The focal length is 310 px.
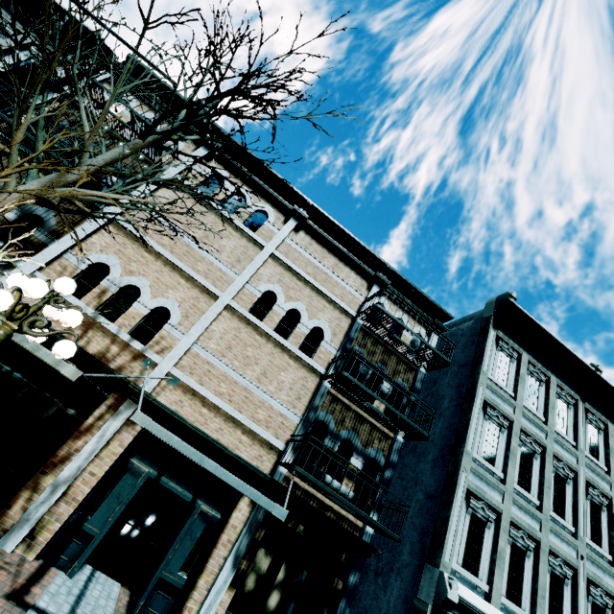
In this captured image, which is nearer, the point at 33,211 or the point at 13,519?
the point at 13,519

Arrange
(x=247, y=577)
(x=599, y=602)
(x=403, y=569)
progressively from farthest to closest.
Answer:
1. (x=599, y=602)
2. (x=403, y=569)
3. (x=247, y=577)

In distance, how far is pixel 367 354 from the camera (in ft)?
34.9

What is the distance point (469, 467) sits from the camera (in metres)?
9.22

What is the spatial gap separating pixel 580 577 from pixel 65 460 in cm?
1465

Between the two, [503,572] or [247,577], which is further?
[503,572]

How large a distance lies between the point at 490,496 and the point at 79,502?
1068 cm

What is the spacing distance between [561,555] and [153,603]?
11.5 metres

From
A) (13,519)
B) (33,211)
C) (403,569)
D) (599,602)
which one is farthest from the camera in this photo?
(599,602)

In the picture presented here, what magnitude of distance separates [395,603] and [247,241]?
11256 mm

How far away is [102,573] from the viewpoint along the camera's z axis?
696 centimetres

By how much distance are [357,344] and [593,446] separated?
1063 centimetres

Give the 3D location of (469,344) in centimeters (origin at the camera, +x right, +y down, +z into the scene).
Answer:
(666, 155, 1258)

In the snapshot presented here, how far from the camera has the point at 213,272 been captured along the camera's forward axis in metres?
9.47

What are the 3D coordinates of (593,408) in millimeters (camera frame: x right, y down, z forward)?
(11930, 4216, 12789)

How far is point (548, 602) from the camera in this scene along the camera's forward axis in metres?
8.77

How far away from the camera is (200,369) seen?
827 cm

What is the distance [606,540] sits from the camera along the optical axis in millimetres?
10586

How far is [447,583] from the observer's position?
7.38 metres

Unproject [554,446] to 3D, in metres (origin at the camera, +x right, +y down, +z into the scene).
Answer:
(8.98, 5.05, 11.12)

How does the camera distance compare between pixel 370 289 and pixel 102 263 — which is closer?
pixel 102 263

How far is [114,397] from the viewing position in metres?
7.28

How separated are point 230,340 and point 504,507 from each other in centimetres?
954
